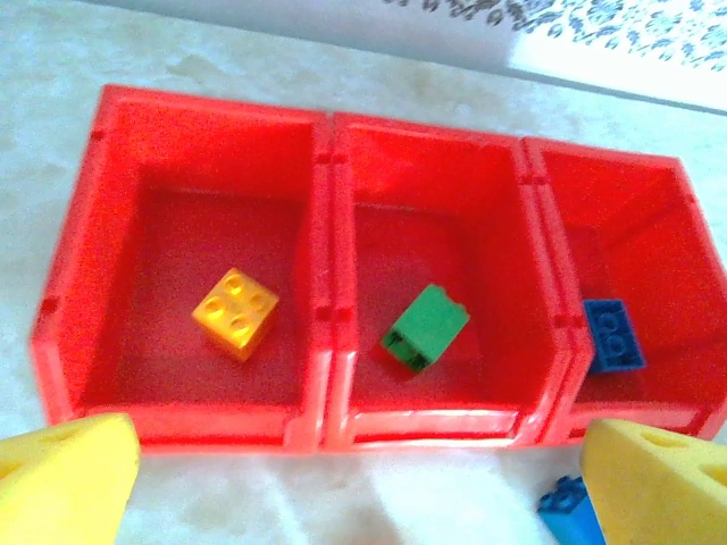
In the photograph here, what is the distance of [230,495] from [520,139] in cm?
26.7

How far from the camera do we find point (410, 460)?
0.853 ft

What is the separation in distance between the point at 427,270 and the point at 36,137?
0.280 m

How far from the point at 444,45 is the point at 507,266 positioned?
0.834 ft

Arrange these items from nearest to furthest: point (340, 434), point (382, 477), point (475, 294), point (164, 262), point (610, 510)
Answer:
point (610, 510)
point (340, 434)
point (382, 477)
point (164, 262)
point (475, 294)

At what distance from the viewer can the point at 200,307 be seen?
9.09 inches

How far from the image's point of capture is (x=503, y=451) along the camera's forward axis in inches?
10.77

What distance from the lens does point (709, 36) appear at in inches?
15.96

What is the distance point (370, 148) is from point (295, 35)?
0.674 ft

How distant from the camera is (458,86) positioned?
40.5 centimetres

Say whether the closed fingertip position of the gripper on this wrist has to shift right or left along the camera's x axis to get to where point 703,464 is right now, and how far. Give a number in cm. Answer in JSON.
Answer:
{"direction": "right", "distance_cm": 5.5}

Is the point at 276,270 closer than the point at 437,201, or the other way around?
the point at 276,270

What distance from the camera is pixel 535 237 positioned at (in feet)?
0.812

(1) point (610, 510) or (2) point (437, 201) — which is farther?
(2) point (437, 201)

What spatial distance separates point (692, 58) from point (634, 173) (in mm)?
231

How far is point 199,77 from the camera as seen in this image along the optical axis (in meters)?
0.348

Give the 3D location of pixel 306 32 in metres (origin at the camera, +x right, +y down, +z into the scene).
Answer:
(-0.045, -0.221, 0.401)

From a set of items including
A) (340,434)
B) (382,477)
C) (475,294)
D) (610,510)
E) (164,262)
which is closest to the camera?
(610,510)

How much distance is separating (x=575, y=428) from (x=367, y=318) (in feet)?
0.445

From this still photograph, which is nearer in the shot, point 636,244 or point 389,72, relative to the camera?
point 636,244

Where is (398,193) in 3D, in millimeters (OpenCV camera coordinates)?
(29, -58, 312)

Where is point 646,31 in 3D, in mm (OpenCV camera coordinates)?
(264, -222, 400)

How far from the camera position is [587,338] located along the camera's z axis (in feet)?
0.738

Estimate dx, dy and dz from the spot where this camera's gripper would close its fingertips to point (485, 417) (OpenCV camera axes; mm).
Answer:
(68, 40, 142)

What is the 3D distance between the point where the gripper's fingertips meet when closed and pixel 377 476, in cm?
17.8

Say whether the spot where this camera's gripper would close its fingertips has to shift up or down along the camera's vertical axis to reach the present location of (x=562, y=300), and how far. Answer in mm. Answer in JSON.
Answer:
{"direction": "up", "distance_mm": 22}

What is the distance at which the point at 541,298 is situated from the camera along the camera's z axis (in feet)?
0.770
